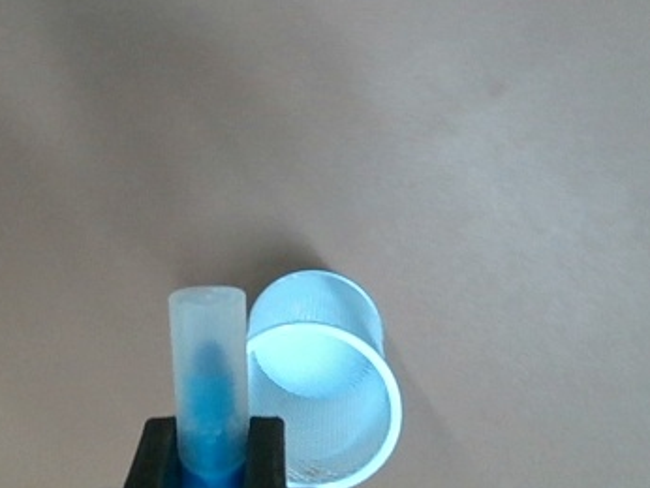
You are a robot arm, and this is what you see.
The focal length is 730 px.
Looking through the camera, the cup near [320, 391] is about 45 cm away.
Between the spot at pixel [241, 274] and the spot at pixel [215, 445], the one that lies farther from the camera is the spot at pixel [241, 274].
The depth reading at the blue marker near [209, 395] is 15 cm.
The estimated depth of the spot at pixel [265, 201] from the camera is 43 cm.
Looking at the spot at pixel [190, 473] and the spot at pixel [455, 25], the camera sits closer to the spot at pixel [190, 473].
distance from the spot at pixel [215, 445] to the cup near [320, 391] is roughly 30 cm
